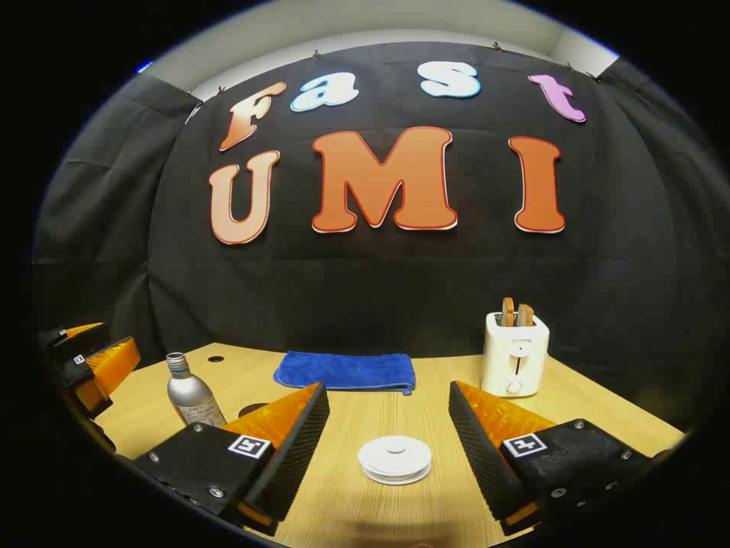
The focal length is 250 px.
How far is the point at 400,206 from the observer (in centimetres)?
56.2

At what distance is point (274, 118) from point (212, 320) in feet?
2.670

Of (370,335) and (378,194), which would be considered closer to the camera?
(378,194)

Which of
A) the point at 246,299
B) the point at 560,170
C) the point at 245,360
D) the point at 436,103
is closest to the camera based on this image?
the point at 560,170

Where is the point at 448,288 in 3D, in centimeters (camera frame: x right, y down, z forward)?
(20.6, 3.9, 57.4)

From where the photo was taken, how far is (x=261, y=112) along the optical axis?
60.5 centimetres

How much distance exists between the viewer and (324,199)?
594 mm

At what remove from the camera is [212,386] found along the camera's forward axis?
435 millimetres

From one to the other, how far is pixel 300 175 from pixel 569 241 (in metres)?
0.758

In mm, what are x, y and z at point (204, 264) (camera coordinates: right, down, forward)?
(-570, -42, 719)

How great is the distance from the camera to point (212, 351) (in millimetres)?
666

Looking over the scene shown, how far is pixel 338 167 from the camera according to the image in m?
0.572

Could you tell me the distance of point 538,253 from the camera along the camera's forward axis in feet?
1.649

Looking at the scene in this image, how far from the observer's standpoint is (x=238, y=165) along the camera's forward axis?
2.097 ft

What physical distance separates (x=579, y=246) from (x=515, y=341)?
1.319ft

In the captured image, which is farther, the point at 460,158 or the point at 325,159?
the point at 325,159

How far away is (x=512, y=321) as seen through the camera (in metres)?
0.425

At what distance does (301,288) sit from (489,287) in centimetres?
49.6

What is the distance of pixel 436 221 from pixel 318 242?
0.301 meters

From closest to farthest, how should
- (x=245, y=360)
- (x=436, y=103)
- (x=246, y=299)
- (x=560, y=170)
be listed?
1. (x=560, y=170)
2. (x=436, y=103)
3. (x=245, y=360)
4. (x=246, y=299)

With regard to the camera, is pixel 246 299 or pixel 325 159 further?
pixel 246 299

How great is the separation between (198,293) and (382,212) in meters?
0.711

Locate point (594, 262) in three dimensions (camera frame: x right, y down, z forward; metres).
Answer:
(0.638, -0.043, 0.450)
